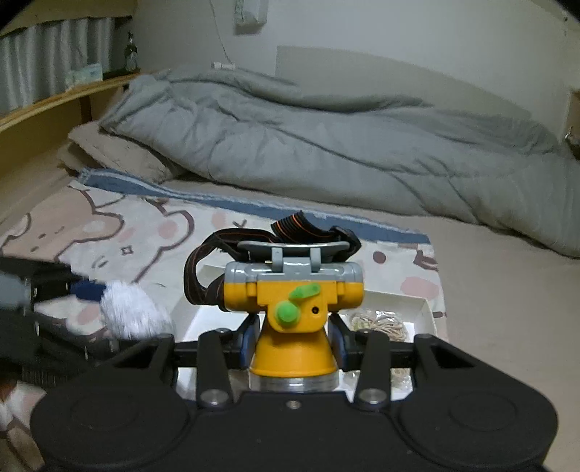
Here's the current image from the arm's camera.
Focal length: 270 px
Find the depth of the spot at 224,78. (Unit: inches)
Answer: 30.7 in
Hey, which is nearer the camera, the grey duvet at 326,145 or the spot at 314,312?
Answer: the spot at 314,312
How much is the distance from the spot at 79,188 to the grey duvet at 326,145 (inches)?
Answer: 27.8 in
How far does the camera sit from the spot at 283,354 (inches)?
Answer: 4.2 in
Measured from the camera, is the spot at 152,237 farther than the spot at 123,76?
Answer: no
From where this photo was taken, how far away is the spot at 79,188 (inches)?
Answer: 22.6 in
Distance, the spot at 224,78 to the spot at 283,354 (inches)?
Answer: 38.0 in
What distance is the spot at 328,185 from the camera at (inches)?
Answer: 24.4 in
